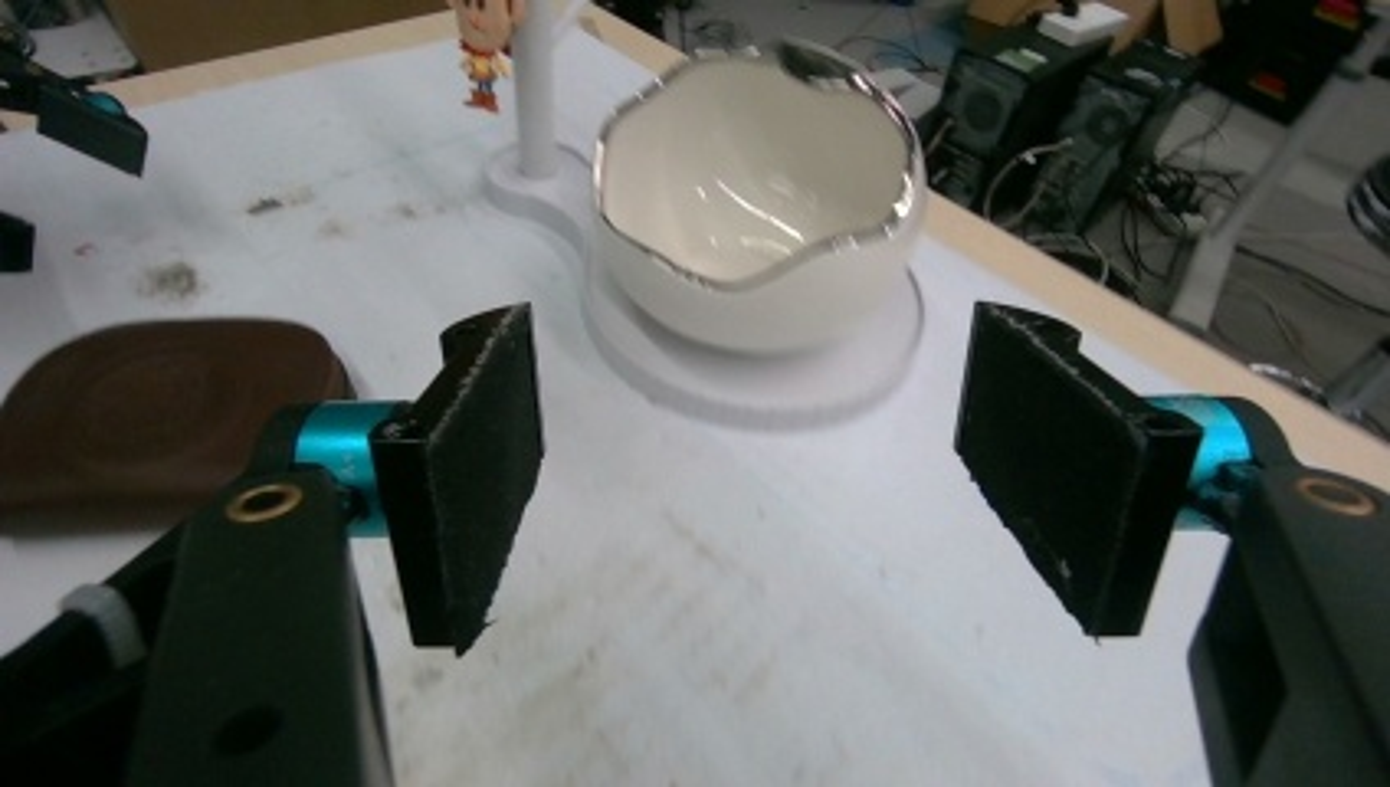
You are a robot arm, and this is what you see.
> Give three numbers, x, y, z, in metres: the position of the pouch relative to the camera, with axes x right, y down, z forward.
(-0.189, 0.003, 0.248)
